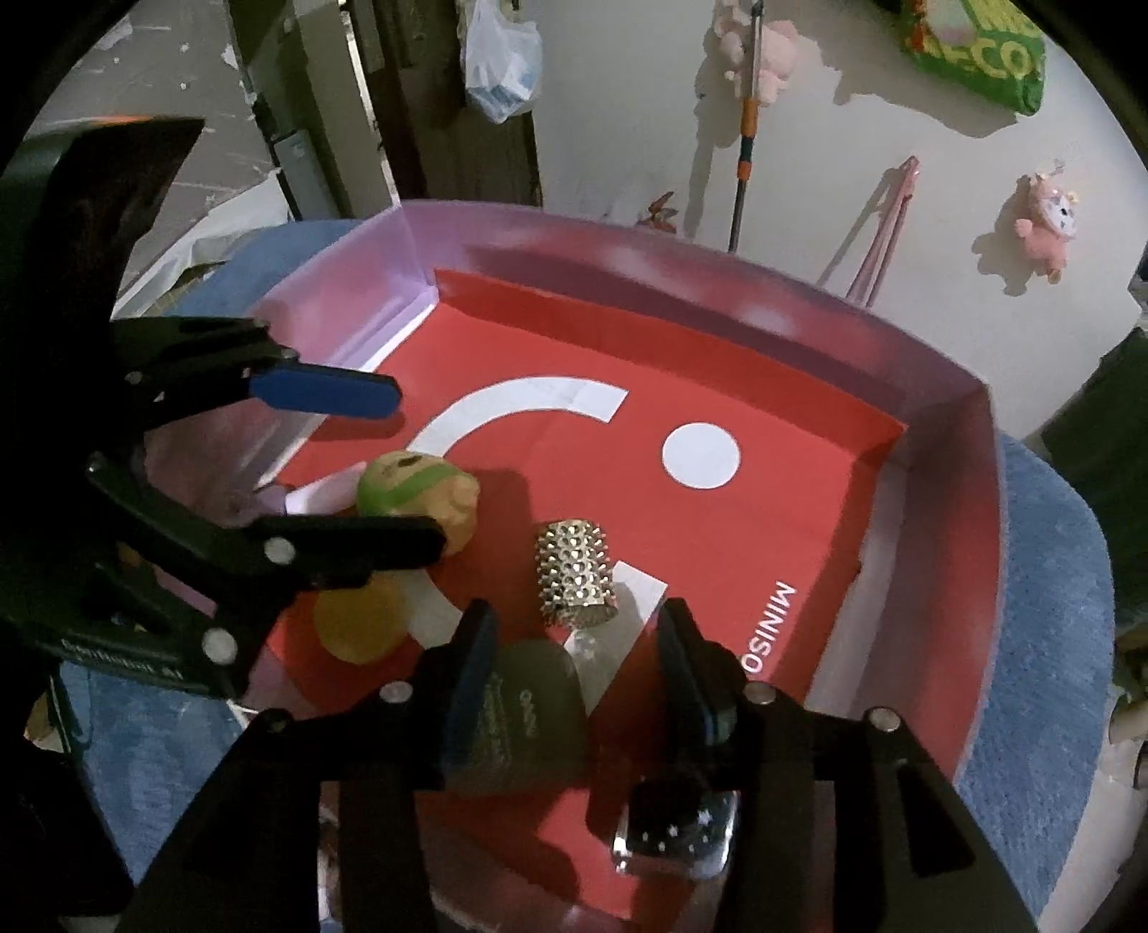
In this picture, how far from the camera is the studded silver cylinder at x=575, y=584?
1. 134 millimeters
2. 193 millimeters
3. 398 millimeters
4. 277 millimeters
-> 1
Ignore everything else; how wide is the studded silver cylinder at x=575, y=584?
-> 23 millimeters
Need to know how long the studded silver cylinder at x=575, y=584 is before moving on.
1. 17 millimeters
2. 36 millimeters
-> 2
